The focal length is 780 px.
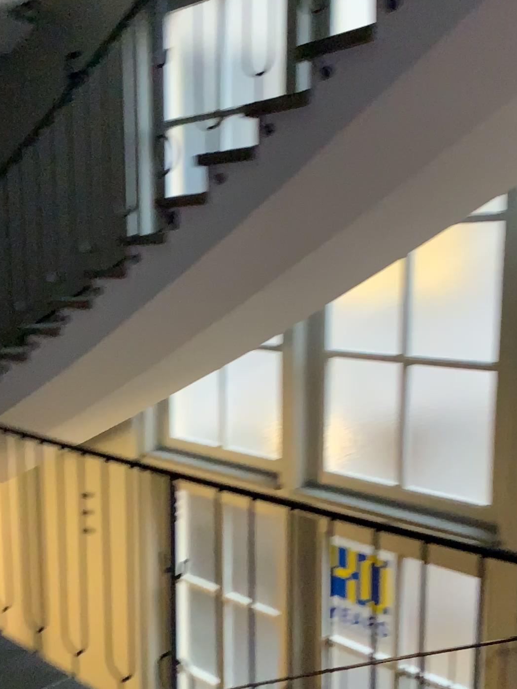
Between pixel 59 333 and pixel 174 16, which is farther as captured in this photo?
pixel 59 333

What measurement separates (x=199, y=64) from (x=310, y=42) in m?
0.62

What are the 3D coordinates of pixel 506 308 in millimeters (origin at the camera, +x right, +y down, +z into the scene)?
(1392, -202, 4466)

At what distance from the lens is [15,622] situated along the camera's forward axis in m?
3.33

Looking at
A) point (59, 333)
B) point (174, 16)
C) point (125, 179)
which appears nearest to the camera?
point (174, 16)

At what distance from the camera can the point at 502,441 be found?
452 centimetres

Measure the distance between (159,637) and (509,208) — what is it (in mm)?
3061

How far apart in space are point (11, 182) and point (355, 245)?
77.2 inches

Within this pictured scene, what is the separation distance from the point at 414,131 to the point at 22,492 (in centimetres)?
209

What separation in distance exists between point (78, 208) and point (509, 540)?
9.80ft

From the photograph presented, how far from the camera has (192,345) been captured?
4.27 meters

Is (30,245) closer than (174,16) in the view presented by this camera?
No

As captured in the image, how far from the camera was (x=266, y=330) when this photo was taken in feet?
14.8

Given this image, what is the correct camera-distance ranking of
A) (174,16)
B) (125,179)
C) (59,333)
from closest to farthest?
1. (174,16)
2. (125,179)
3. (59,333)

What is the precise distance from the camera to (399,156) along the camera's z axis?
306 cm

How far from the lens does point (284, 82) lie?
9.81 feet

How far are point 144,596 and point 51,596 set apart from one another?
653mm

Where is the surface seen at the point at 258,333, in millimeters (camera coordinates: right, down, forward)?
(2, -59, 4531)

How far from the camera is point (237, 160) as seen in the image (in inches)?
129

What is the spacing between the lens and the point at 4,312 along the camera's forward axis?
4427 mm

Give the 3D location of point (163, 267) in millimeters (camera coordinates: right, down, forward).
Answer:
(-444, -356, 3641)

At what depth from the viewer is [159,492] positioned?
2565 mm
